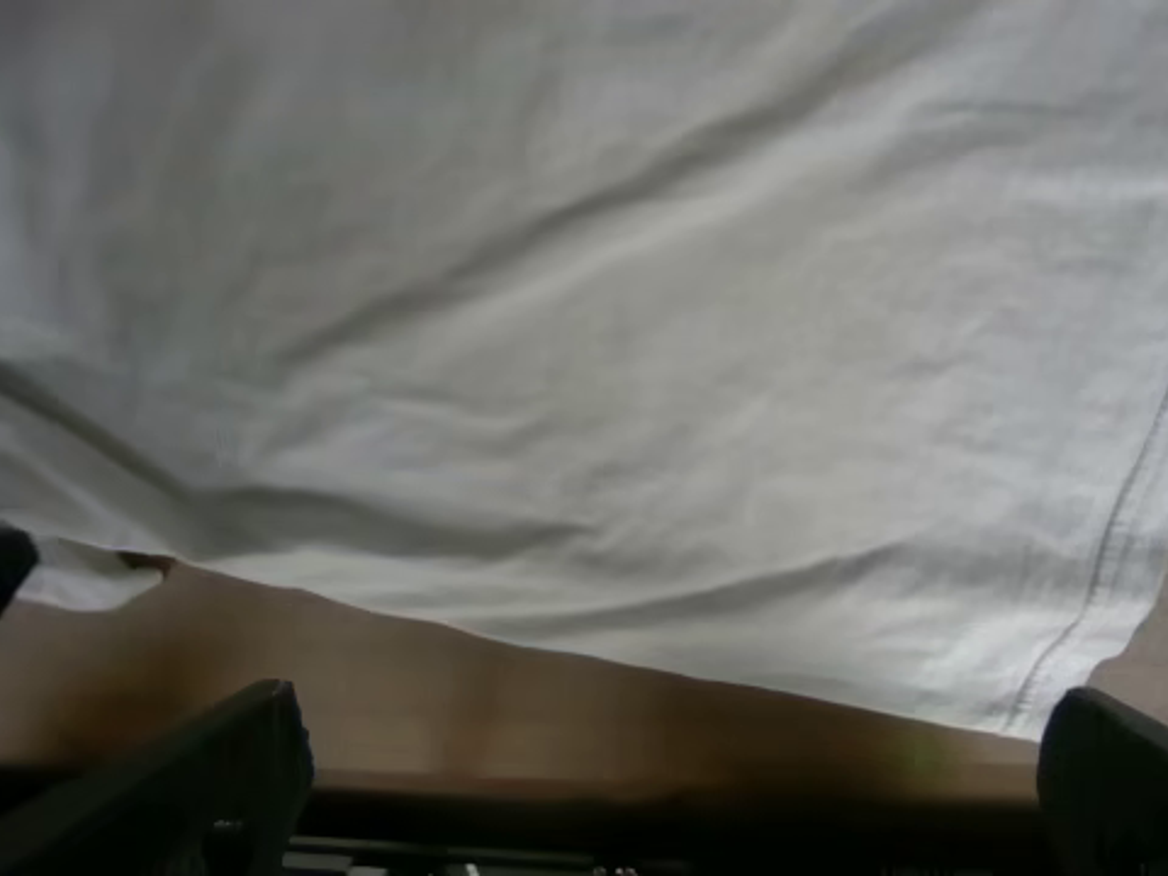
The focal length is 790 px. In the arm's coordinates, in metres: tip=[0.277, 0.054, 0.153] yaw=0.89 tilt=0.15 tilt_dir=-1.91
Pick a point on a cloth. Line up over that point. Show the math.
Cloth: at (672, 337)
Spot straight below the gripper: (756, 302)
Gap right in the picture ~ -0.026 m
Gap up in the picture ~ -0.013 m
Picture right, in the arm's axes = (cos(yaw), sin(yaw)) = (cos(0.89), sin(0.89)) = (0.629, 0.777)
Picture up, in the arm's axes = (-sin(yaw), cos(yaw)) = (-0.777, 0.629)
Move = gap right * picture right + gap up * picture up = -0.026 * (0.629, 0.777) + (-0.013) * (-0.777, 0.629) = (-0.006, -0.028) m
New position = tip + move = (0.277, 0.054) + (-0.006, -0.028) = (0.271, 0.026) m
Length of the move = sqrt((-0.006)**2 + (-0.028)**2) = 0.029 m
Lined up already (within 0.02 m)? 0.029 >= 0.02, so no
